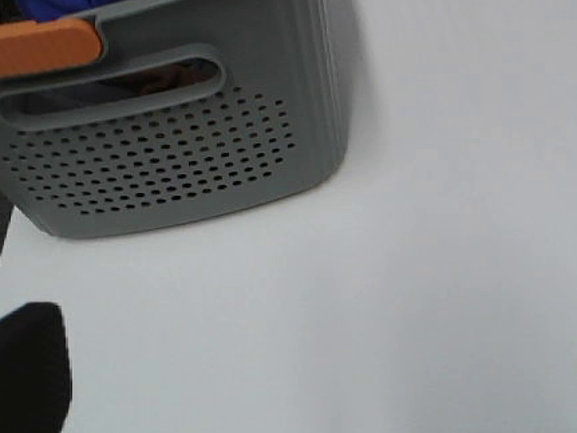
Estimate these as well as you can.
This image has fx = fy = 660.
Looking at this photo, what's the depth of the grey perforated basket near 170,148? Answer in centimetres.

40.0

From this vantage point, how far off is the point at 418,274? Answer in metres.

0.419

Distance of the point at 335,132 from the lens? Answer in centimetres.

44.5

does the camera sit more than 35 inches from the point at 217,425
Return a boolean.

false

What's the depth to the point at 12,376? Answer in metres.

0.104

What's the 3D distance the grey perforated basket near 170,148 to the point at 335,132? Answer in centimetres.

11.3

